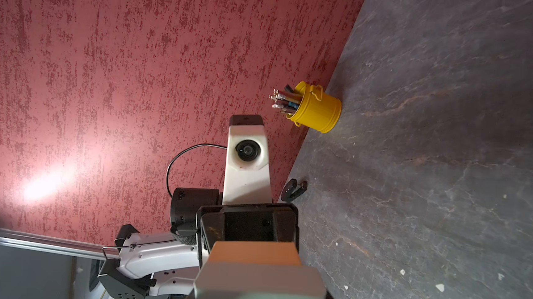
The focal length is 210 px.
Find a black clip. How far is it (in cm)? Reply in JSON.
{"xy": [290, 194], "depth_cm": 63.2}
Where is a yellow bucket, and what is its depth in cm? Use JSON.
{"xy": [316, 114], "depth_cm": 53.1}
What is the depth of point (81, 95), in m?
0.565
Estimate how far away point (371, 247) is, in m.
0.364
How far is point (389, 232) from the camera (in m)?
0.339
